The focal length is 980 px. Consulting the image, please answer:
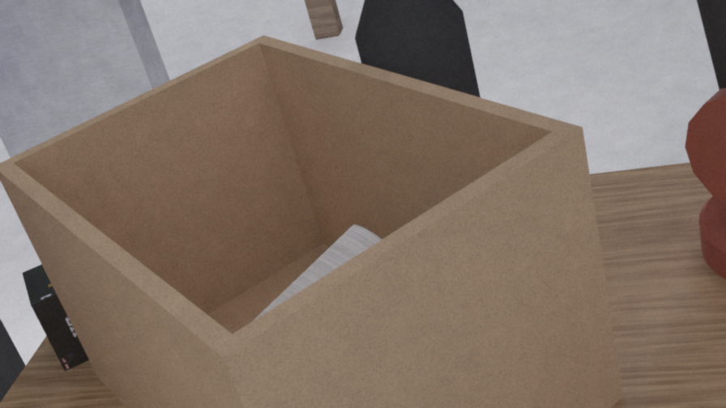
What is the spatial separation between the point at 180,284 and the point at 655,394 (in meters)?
0.424

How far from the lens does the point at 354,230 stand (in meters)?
0.707

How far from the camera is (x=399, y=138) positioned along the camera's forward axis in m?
0.752

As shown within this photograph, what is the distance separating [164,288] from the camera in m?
0.553

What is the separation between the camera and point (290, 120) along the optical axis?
895mm

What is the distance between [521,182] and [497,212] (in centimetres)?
2.3

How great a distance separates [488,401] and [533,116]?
7.14 inches

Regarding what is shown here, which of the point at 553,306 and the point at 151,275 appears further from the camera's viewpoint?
the point at 553,306

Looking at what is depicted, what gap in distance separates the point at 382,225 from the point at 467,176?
0.163 m

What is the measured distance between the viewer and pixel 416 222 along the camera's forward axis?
548 millimetres

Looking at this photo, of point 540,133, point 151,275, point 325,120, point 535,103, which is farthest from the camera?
point 535,103

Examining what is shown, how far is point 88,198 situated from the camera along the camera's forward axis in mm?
815

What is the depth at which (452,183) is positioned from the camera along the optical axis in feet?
2.367

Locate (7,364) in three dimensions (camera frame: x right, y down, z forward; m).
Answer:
(-0.451, 0.204, 1.248)

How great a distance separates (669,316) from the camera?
762 mm

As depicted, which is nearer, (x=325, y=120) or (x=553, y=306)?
(x=553, y=306)

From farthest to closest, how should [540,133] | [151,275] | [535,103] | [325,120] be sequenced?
[535,103] → [325,120] → [540,133] → [151,275]

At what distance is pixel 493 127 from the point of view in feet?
2.120

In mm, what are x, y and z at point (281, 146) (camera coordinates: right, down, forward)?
(-76, -54, 913)

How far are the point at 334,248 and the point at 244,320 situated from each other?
22.3 cm

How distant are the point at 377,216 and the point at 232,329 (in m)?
0.170

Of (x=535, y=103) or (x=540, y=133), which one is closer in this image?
(x=540, y=133)

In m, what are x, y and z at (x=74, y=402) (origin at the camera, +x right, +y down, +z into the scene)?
(-0.251, 0.173, 0.856)
